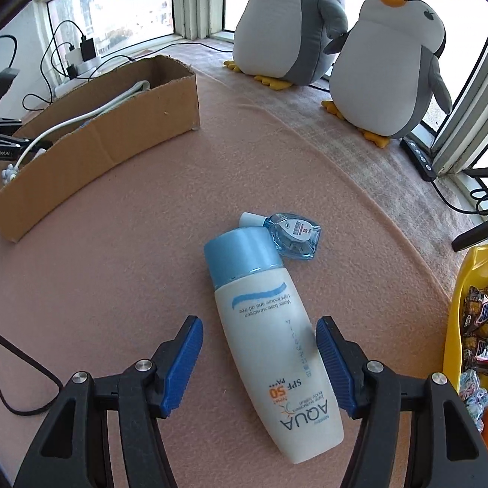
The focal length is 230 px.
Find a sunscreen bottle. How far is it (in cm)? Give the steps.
Location: (276, 338)
Edge pixels: (232, 356), (312, 325)
Apparent size = sqrt((312 - 232)^2 + (356 - 325)^2) = 86 px
True size: about 4.5 cm
Distance from the camera = focal length * true size / apparent size = 230 * 4.5 / 86 = 12.0 cm
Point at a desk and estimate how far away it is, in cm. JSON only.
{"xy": [126, 263], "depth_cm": 14.9}
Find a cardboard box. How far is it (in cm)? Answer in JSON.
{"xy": [107, 124], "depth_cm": 13.9}
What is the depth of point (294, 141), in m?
0.211
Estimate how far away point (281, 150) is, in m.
0.204
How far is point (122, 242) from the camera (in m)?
0.155
